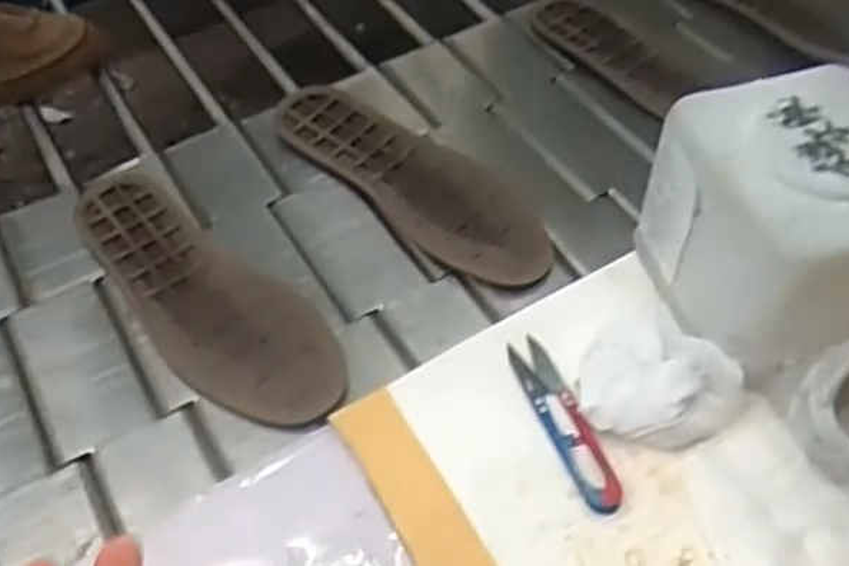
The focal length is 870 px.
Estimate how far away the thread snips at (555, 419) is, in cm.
44.2
